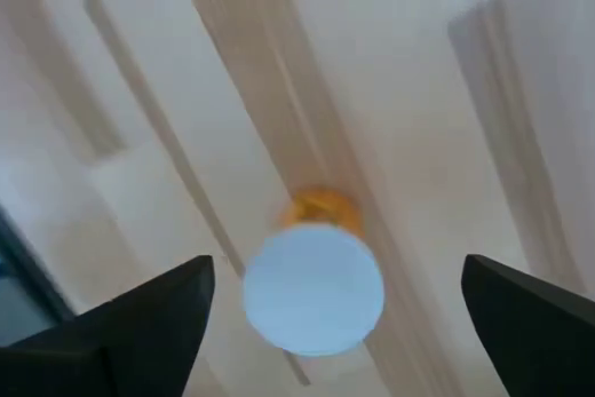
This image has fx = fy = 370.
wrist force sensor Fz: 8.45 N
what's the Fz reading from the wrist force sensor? 8.45 N
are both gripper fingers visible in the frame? Yes, a dark finger shows at each lower side of the image.
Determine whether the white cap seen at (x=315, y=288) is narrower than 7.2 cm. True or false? True
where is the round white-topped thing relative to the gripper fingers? between the two fingers
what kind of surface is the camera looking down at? It's a light wood-look surface with darker tan streaks and strips.
